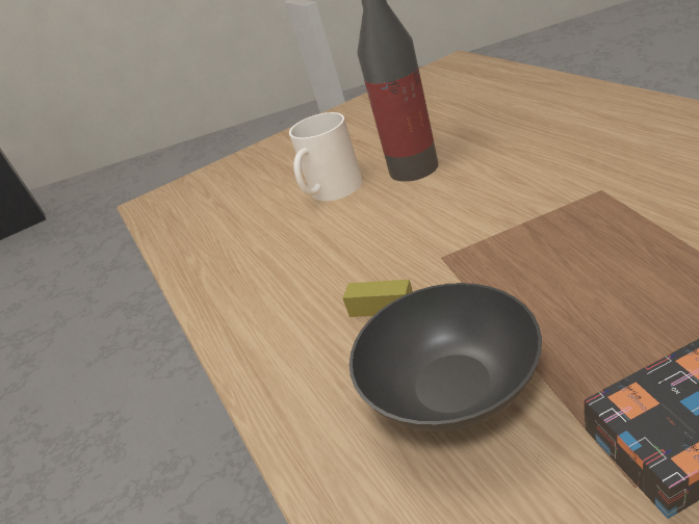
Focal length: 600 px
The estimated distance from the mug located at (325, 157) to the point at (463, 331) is 14.8 inches.
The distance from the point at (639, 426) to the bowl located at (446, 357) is 7.5 inches.
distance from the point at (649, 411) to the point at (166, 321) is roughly 84.0 inches
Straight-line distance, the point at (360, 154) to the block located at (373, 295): 16.4 inches.
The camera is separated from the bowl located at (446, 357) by 22.1 inches.
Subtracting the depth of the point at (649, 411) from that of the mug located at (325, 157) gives 16.8 inches.
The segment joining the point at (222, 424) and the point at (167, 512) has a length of 11.2 inches.
